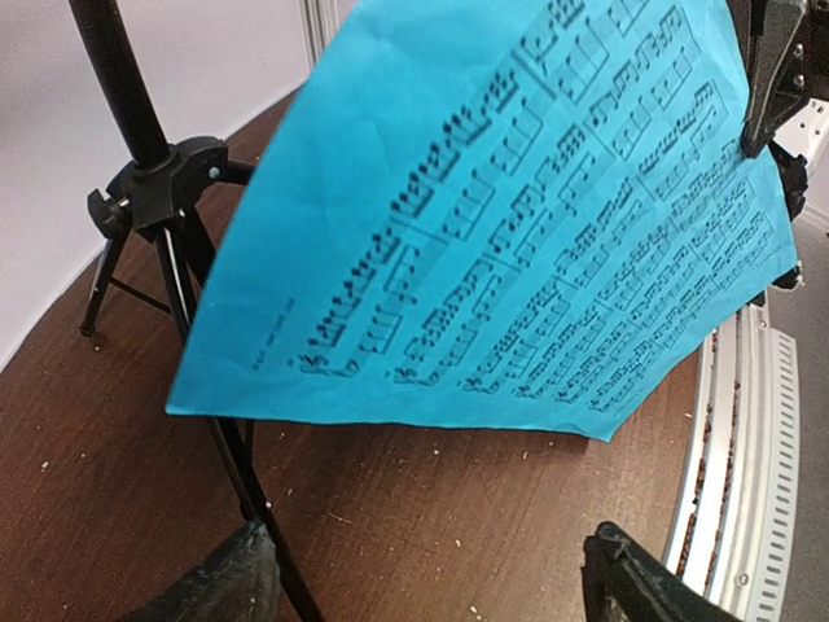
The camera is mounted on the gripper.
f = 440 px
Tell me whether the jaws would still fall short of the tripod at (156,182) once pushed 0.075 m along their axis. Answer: yep
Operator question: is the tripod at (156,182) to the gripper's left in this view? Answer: yep
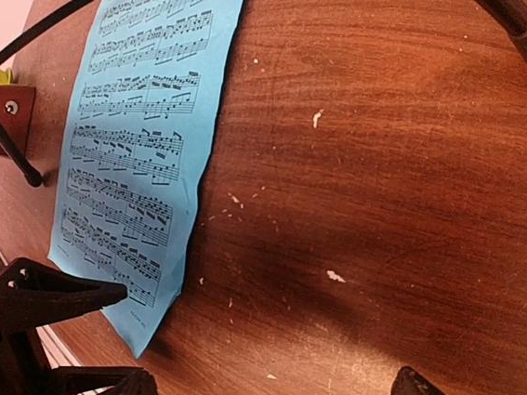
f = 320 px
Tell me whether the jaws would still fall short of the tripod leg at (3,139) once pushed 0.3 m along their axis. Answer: nope
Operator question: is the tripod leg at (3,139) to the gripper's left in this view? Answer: yep
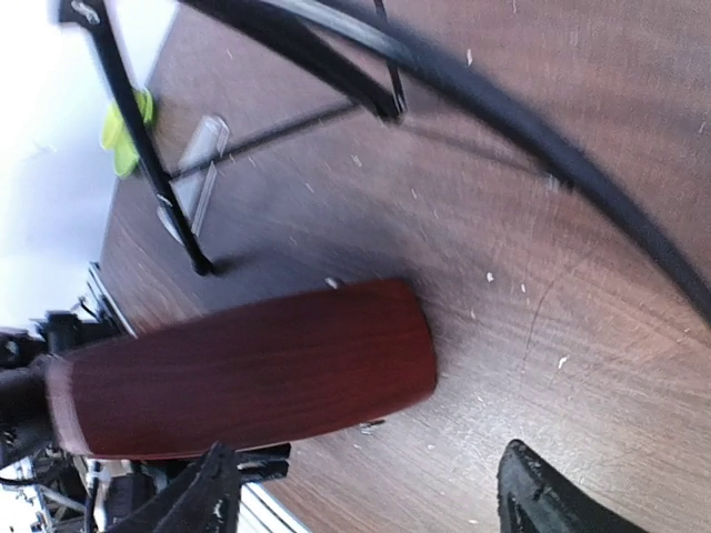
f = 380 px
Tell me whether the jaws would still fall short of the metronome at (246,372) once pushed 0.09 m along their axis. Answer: nope
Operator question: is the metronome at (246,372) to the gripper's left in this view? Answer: yep
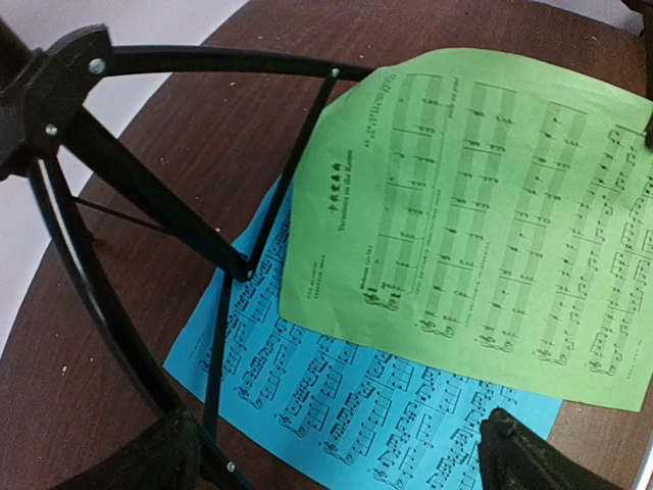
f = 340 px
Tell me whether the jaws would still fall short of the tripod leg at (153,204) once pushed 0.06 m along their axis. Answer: yep
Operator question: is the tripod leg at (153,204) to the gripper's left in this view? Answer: yep
